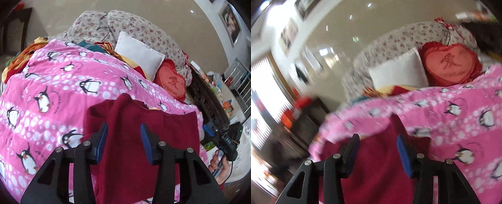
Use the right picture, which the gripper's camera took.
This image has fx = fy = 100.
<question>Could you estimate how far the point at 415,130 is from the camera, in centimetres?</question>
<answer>The depth is 23.6 cm.</answer>
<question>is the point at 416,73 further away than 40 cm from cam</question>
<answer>yes</answer>
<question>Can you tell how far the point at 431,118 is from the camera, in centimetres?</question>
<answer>Somewhere near 23.8 cm.</answer>
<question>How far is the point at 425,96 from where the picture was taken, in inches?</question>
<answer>I'd estimate 13.7 in.</answer>
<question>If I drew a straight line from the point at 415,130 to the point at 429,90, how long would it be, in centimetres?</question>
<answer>Best guess: 22.4 cm.</answer>
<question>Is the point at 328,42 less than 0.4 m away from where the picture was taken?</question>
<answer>no</answer>
